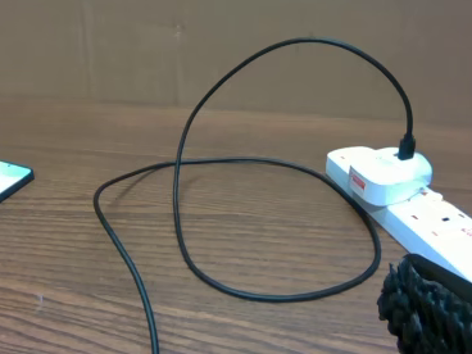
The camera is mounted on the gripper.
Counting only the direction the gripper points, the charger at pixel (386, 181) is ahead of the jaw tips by 241mm.
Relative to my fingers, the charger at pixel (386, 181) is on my right.
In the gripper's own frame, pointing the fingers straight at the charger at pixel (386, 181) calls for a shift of 169mm right and 129mm down.
